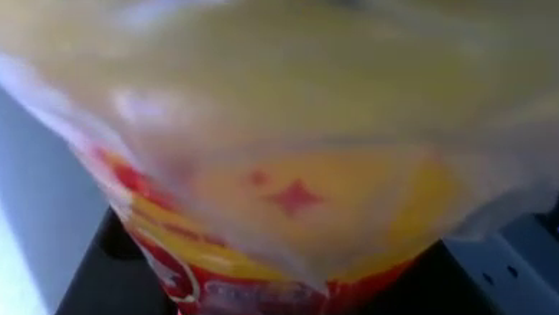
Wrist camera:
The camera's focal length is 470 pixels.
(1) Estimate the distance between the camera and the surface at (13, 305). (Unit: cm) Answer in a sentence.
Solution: Seen from the camera, the surface at (13, 305) lies at a depth of 21.1 cm.
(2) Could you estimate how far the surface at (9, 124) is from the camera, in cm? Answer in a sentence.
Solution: From the viewpoint of this photo, the surface at (9, 124) is 24.5 cm away.
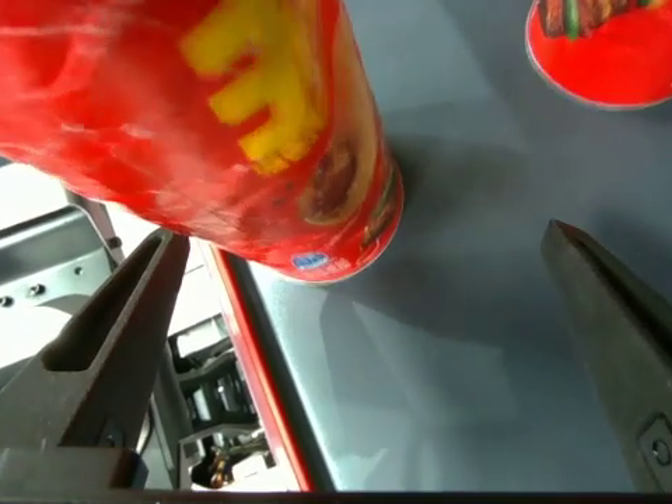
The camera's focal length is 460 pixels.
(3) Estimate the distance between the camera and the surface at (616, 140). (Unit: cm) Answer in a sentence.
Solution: Seen from the camera, the surface at (616, 140) lies at a depth of 17.0 cm.
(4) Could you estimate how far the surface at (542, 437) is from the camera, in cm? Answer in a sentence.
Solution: From the viewpoint of this photo, the surface at (542, 437) is 15.6 cm away.
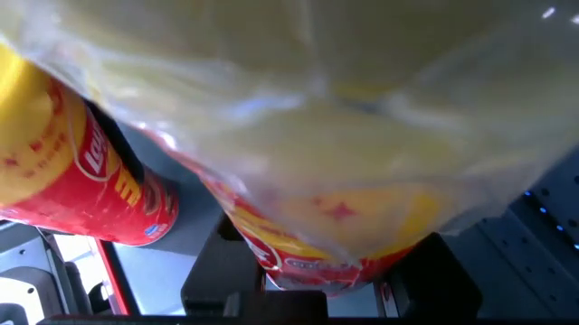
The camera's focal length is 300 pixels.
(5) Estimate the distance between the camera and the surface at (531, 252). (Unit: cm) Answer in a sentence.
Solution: Seen from the camera, the surface at (531, 252) lies at a depth of 23.5 cm.
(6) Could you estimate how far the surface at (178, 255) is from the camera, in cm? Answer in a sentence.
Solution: From the viewpoint of this photo, the surface at (178, 255) is 26.1 cm away.
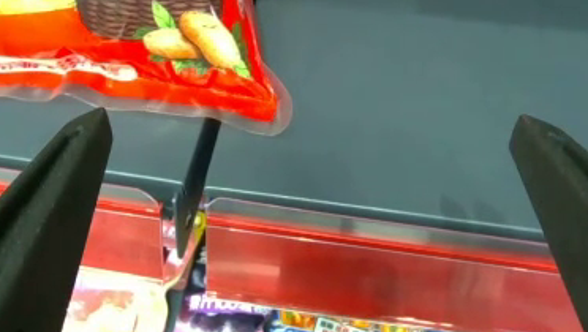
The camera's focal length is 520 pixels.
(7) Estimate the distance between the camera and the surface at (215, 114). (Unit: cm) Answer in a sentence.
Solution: Seen from the camera, the surface at (215, 114) lies at a depth of 21.7 cm.
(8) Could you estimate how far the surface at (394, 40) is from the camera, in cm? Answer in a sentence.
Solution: From the viewpoint of this photo, the surface at (394, 40) is 25.5 cm away.
